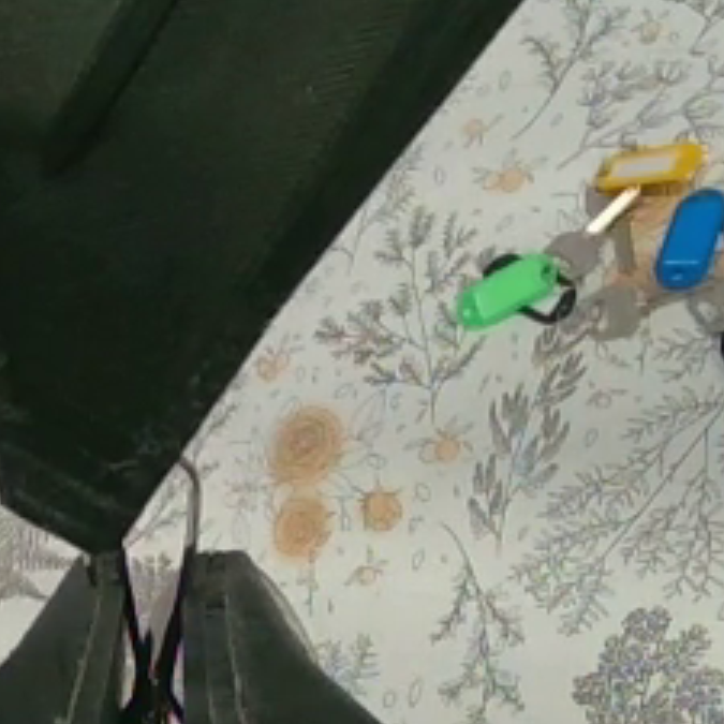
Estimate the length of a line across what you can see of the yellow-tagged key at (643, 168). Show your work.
Actual span ≈ 4.4 cm
Opposite edges: (595, 179), (702, 157)
Span in pixels = sqrt((702 - 595)^2 + (179 - 157)^2) = 109 px
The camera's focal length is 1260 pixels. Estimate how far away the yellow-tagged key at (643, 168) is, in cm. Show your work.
Depth = focal length * actual span / span in pixels = 1260 * 4.4 / 109 = 50.9 cm
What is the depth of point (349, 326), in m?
0.594
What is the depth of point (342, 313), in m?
0.601
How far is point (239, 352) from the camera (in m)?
0.110
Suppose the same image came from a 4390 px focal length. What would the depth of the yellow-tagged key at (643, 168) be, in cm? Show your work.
Depth = focal length * actual span / span in pixels = 4390 * 4.4 / 109 = 177.2 cm
